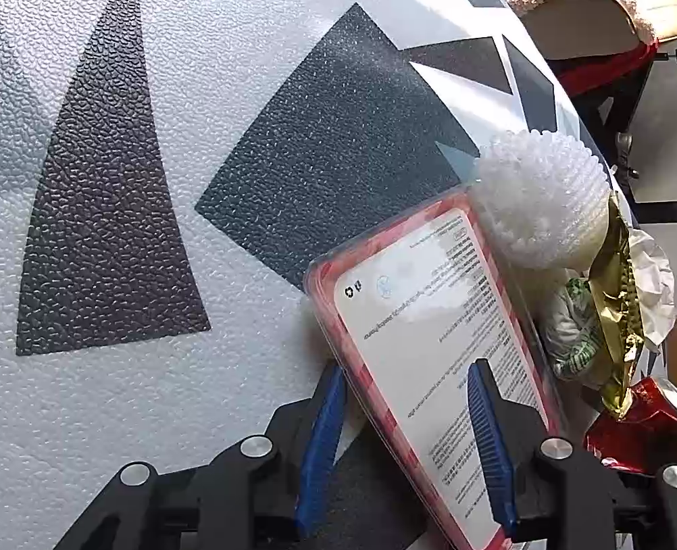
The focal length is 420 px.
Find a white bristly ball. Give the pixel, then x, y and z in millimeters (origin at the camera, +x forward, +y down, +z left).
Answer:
[537,199], at (171, -34, -90)

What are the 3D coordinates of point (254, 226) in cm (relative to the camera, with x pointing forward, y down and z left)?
(12.7, -1.5, 2.6)

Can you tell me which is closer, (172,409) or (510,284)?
(172,409)

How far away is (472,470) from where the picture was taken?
145 mm

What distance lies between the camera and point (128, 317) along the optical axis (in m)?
0.097

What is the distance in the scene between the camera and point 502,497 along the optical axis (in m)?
0.070

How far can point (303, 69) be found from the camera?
151 millimetres

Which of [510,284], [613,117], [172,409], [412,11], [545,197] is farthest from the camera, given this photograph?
[613,117]

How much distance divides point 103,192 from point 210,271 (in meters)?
0.038

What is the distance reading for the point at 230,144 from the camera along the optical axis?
0.126 meters

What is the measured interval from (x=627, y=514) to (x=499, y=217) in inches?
5.79

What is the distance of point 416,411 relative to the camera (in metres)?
0.135

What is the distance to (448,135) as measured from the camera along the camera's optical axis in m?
0.208

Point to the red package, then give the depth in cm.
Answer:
[442, 375], 14.7 cm

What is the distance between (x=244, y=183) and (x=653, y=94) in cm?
154.6

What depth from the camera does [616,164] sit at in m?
0.806

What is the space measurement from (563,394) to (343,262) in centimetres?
19.2

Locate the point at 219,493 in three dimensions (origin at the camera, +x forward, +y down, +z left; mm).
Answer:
(69, 41, 24)

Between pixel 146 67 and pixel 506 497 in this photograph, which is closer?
pixel 506 497
